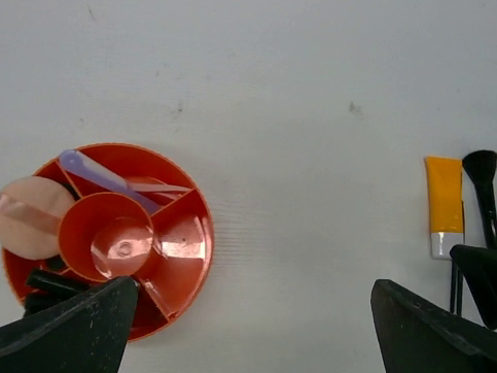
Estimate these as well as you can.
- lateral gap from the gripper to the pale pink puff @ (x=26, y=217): 16 centimeters to the left
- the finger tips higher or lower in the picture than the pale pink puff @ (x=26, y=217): lower
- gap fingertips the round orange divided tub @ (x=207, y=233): 17 centimeters
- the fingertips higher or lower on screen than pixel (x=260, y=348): higher
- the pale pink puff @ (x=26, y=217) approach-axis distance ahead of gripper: 10 centimeters
